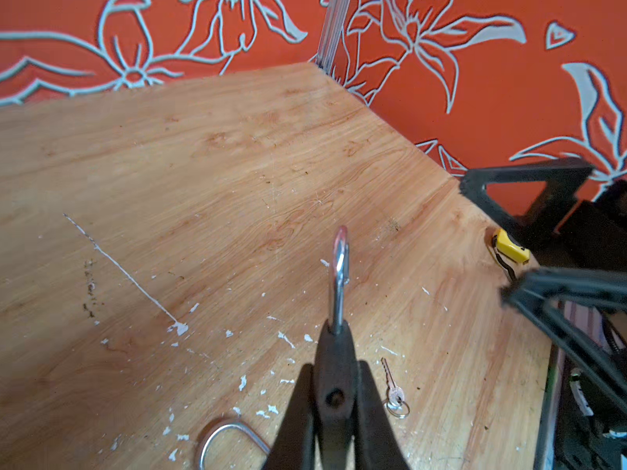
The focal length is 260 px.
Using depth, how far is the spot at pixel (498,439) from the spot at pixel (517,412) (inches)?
1.8in
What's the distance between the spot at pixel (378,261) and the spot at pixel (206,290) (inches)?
8.7in
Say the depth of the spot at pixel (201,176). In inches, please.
14.7in
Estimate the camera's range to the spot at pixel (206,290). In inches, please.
11.4in
